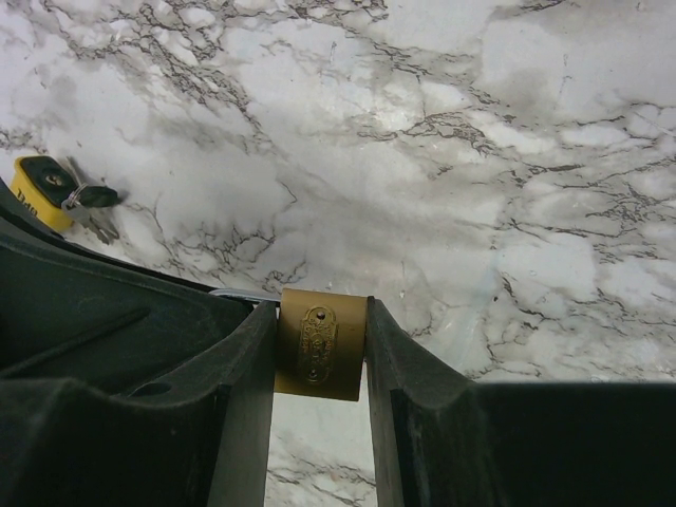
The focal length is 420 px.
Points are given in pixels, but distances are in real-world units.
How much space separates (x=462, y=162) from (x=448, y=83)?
0.121 ft

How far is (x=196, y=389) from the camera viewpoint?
0.075 m

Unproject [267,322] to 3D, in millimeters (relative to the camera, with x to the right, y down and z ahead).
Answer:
(-21, 19, 119)

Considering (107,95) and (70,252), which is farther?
(107,95)

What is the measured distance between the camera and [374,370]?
12.3 centimetres

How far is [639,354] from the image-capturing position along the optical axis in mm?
181

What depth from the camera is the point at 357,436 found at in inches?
9.70

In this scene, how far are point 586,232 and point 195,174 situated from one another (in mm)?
219

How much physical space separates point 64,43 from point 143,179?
11.4 cm

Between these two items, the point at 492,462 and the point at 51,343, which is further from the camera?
the point at 51,343

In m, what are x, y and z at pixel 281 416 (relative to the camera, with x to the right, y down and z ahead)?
(-0.038, 0.104, 0.267)

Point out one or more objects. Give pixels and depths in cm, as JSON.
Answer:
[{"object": "brass padlock", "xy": [319, 342], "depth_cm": 14.4}]

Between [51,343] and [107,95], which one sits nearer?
[51,343]

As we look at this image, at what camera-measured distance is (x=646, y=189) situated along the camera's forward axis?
17.0 cm

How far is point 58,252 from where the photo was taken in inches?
5.14

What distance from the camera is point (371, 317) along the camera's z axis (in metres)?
0.129

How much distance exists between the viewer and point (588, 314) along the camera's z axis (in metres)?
0.186

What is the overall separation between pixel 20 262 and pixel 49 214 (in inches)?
7.54
